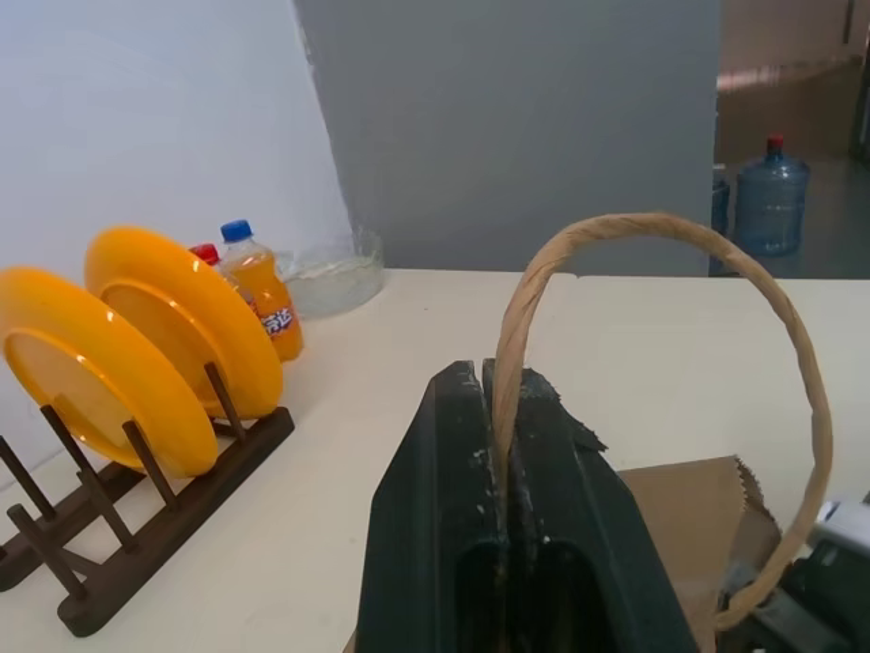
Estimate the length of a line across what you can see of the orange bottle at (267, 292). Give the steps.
Physical size ≈ 15.2 cm
Edge pixels: (225, 224), (302, 347)
Size in the image = sqrt((302 - 225)^2 + (347 - 224)^2) = 145 px
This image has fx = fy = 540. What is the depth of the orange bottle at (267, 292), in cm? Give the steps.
Depth = focal length * physical size / size in the image = 540 * 15.2 / 145 = 56.6 cm
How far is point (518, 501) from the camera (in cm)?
6.1
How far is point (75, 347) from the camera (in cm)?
31.3
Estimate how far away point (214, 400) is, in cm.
42.5
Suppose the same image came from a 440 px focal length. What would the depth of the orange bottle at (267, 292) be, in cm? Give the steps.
Depth = focal length * physical size / size in the image = 440 * 15.2 / 145 = 46.1 cm
